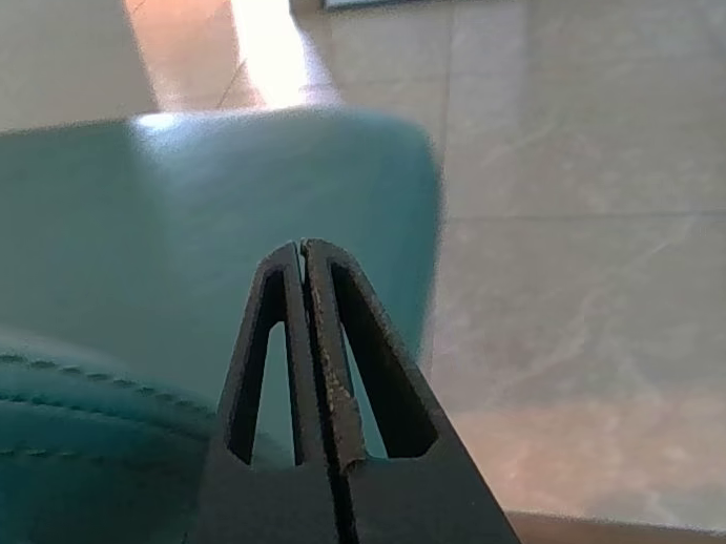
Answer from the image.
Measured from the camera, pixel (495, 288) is 117.7 cm away.
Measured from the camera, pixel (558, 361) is 104.3 cm away.
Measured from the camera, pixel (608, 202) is 130.5 cm away.
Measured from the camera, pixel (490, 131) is 152.7 cm away.
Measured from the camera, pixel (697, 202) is 127.2 cm away.
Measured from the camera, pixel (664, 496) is 87.0 cm away.
